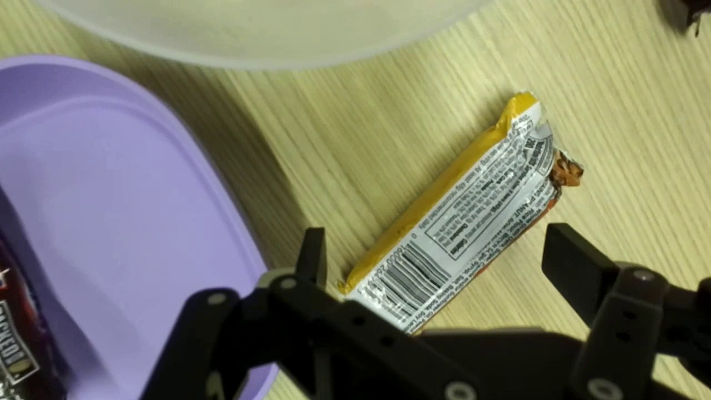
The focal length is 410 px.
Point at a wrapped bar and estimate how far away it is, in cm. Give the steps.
Position in the image: (455, 225)
Endpoints: (429, 187), (499, 253)
Span in pixels = √((499 - 429)² + (253 - 187)²) = 96 px
Physical span ≈ 4.2 cm
Depth = focal length × physical span / span in pixels = 410 × 4.2 / 96 = 17.9 cm
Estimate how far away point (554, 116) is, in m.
0.190
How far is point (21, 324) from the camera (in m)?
0.189
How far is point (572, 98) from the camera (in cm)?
18.8
